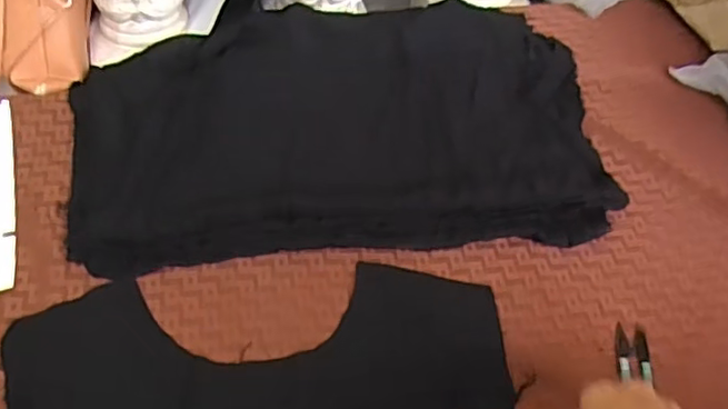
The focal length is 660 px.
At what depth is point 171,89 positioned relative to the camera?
2.155 ft

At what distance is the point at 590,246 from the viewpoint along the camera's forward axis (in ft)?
2.005

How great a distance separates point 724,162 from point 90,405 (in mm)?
613

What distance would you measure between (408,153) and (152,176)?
237mm

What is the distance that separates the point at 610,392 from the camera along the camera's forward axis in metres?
0.408

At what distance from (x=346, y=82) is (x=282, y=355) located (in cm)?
29.4

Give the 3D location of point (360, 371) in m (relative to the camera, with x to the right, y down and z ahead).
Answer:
(-0.003, 0.130, 0.511)

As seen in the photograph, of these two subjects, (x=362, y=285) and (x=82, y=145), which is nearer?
(x=362, y=285)

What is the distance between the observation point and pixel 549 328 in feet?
1.822

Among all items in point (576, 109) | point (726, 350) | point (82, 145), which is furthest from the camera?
point (576, 109)

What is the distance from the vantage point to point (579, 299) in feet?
1.888

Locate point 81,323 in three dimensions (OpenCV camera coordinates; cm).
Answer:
(-22.3, 9.4, 51.5)

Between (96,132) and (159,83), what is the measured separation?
8.0 centimetres

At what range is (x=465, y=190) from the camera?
0.598 m

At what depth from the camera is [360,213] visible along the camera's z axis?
1.921 feet

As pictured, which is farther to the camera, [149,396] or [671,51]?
[671,51]

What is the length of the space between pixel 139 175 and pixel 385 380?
28.2 centimetres

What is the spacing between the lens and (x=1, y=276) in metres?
0.540

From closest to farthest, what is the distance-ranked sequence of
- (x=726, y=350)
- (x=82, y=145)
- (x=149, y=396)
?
(x=149, y=396), (x=726, y=350), (x=82, y=145)

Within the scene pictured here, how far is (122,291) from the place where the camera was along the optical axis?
21.34 inches

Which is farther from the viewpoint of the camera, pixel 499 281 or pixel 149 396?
pixel 499 281

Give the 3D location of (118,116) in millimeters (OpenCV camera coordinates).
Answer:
(-242, -87, 646)

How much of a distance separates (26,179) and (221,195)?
19.8cm
